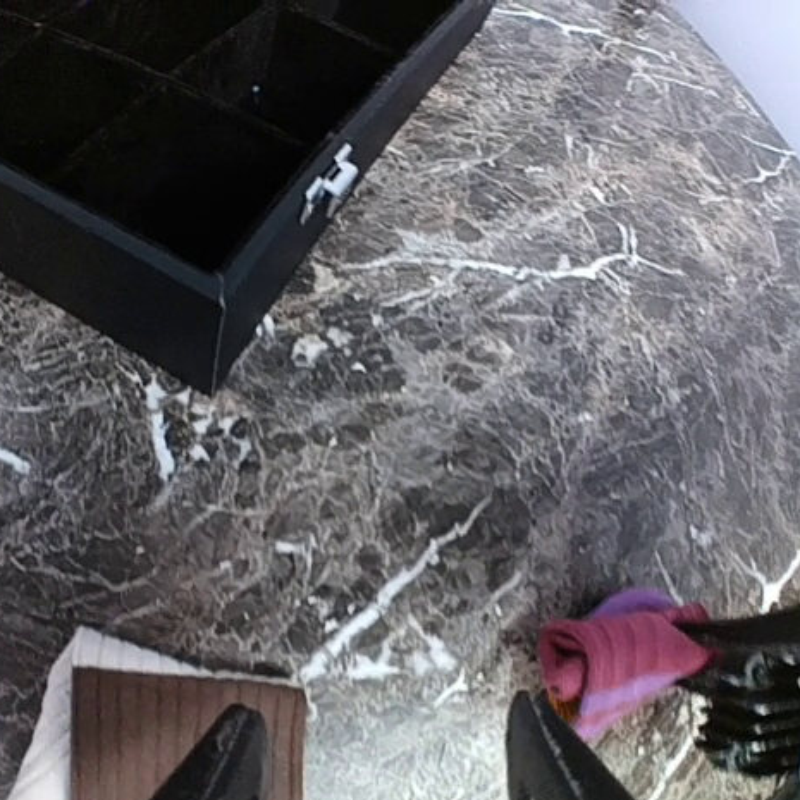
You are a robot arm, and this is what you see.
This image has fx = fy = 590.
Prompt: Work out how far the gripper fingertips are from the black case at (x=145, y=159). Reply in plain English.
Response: Distance is 22.7 cm.

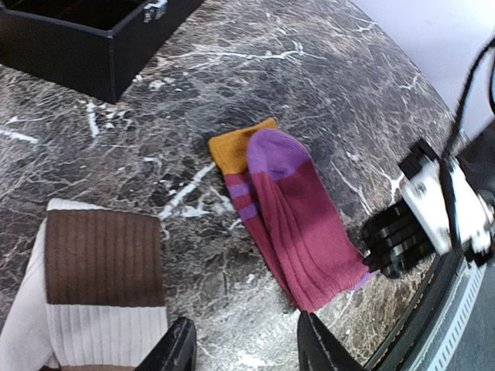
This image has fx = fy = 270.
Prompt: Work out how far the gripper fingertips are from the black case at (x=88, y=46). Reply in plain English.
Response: Distance is 20.3 cm.

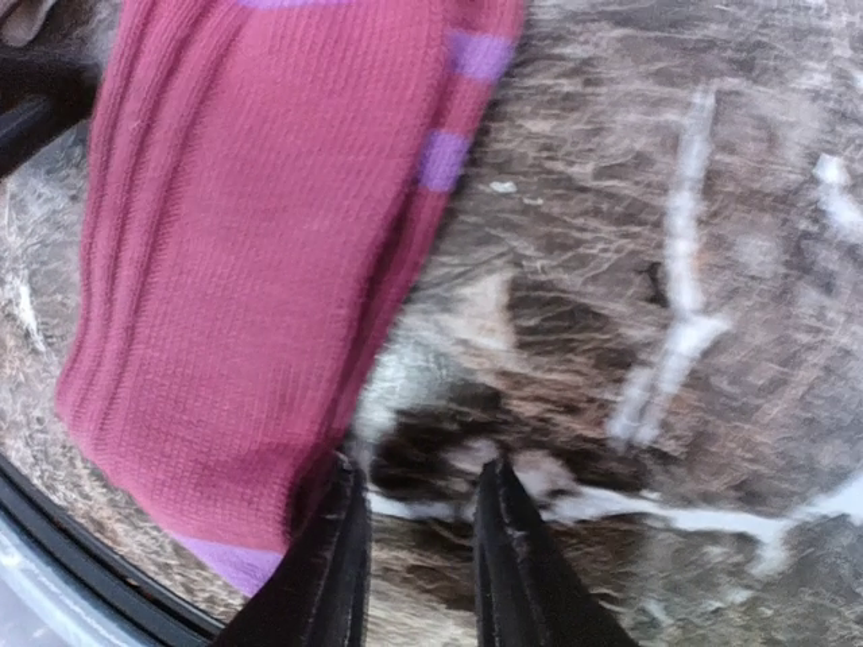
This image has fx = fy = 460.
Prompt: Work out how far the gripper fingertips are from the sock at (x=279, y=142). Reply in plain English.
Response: Distance is 6.6 cm.

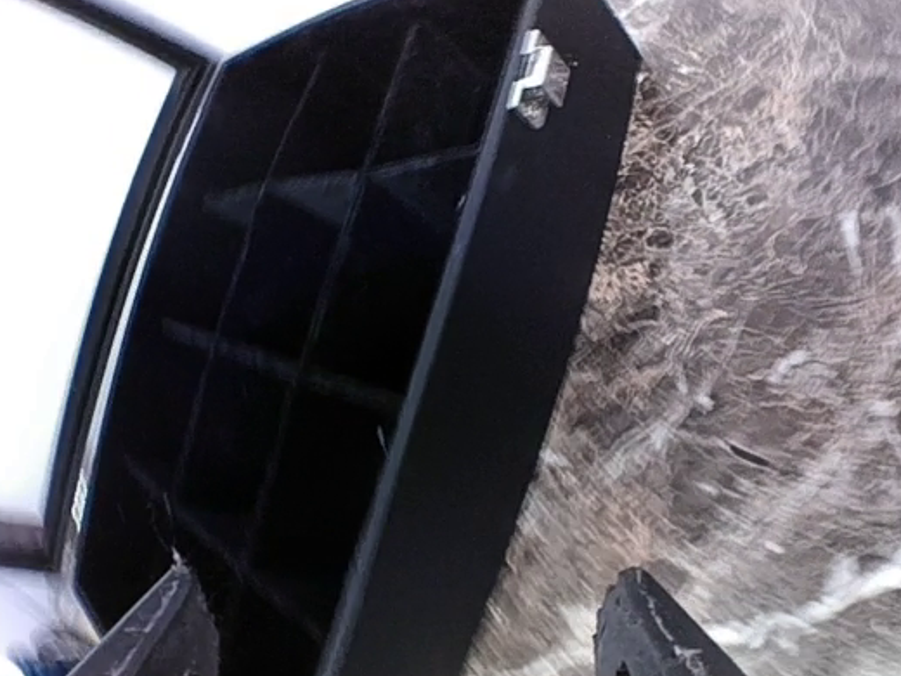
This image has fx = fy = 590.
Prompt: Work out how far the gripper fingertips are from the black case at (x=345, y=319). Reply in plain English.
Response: Distance is 16.3 cm.

